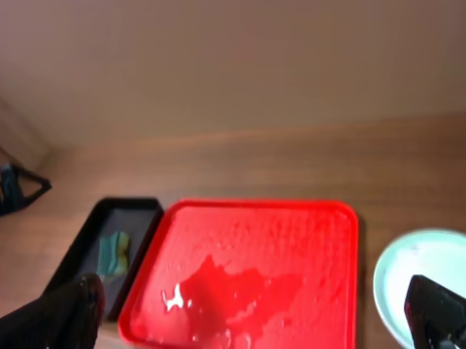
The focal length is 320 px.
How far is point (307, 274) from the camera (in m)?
0.525
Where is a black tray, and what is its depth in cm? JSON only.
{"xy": [131, 216], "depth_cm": 73.2}
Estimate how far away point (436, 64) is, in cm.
59.4
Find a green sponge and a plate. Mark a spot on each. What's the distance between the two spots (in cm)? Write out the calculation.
Green sponge: pixel (114, 243), depth ≈ 65.5 cm
Plate: pixel (439, 253), depth ≈ 47.9 cm
Gap across the image ≈ 57.7 cm
Depth gap = 65.5 - 47.9 = 17.6 cm
Distance = sqrt(gap across the image^2 + depth gap^2) = sqrt(57.7^2 + 17.6^2) = 60.3 cm
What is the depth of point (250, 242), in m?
0.596
